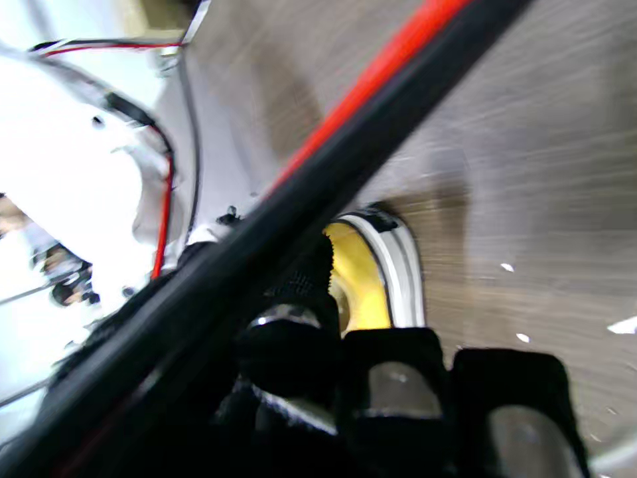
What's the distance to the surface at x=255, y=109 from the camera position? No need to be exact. about 345 mm
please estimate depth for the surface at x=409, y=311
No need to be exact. about 257 mm
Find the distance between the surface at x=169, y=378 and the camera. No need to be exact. about 76 mm
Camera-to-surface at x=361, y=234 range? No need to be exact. about 261 mm
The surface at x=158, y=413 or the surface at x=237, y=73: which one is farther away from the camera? the surface at x=237, y=73
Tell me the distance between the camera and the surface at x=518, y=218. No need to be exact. about 173 mm
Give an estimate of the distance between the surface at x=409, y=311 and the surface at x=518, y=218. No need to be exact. about 109 mm
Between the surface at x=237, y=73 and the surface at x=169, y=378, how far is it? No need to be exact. about 331 mm
